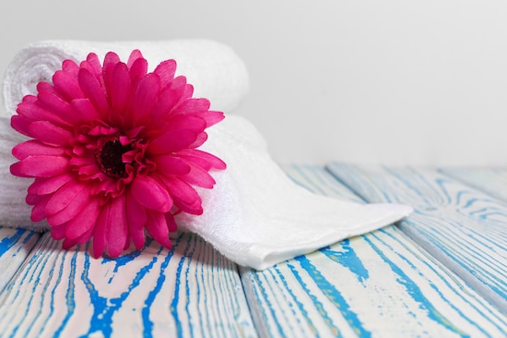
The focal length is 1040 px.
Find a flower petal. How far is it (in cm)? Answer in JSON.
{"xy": [41, 166], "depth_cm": 53.1}
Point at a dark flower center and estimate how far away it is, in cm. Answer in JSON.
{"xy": [112, 158], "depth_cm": 53.6}
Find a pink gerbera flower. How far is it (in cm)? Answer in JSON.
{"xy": [113, 150], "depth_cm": 53.7}
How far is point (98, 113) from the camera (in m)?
0.54
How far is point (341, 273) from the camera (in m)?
0.54
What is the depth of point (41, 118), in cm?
54.1
